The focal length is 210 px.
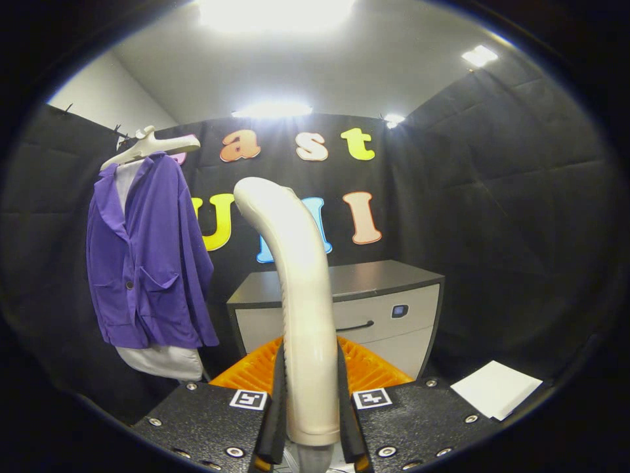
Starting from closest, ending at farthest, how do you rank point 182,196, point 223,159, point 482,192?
point 182,196, point 482,192, point 223,159

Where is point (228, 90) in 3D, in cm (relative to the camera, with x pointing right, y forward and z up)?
(-118.2, 214.3, 235.0)

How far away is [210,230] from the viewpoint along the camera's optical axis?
0.97m

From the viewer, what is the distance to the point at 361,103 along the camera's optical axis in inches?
103.87

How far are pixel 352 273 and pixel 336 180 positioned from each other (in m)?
0.65

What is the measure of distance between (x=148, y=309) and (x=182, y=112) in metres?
3.64

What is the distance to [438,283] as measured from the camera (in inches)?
17.48

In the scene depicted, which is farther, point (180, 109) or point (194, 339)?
point (180, 109)

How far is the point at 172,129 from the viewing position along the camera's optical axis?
0.99 meters

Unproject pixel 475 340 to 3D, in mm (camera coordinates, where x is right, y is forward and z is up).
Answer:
(624, 555, -447)

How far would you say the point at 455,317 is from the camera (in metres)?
0.68

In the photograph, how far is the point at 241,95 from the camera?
2320 millimetres

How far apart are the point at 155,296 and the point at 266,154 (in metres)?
0.98

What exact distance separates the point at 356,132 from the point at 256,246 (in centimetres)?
93.5

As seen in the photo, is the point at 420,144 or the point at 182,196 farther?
the point at 420,144

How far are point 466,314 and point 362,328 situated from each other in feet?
1.77

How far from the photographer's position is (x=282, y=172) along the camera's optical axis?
3.469ft

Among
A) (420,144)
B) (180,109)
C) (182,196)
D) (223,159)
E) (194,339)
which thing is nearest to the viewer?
(194,339)

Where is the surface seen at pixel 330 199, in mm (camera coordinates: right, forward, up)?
(76, 1035, 208)

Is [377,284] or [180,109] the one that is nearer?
[377,284]

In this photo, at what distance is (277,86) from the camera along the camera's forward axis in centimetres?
221.5

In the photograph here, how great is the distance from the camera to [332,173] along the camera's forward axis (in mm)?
1063

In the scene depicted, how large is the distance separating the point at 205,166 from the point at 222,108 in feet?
8.31
